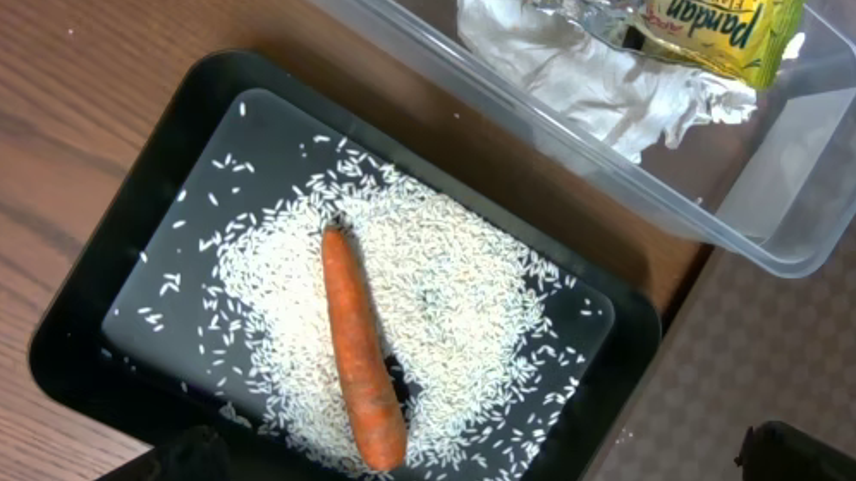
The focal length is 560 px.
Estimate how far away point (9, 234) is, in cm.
28.3
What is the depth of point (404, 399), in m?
0.320
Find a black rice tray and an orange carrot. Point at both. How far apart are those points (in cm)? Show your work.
Black rice tray: at (152, 353), depth ≈ 29.7 cm
Orange carrot: at (372, 404), depth ≈ 29.2 cm
Gap across the image ≈ 12.2 cm
Depth gap = 29.7 − 29.2 = 0.5 cm
Total distance = √(gap across the image² + depth gap²) = √(12.2² + 0.5²) = 12.2 cm
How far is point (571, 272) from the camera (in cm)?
32.9
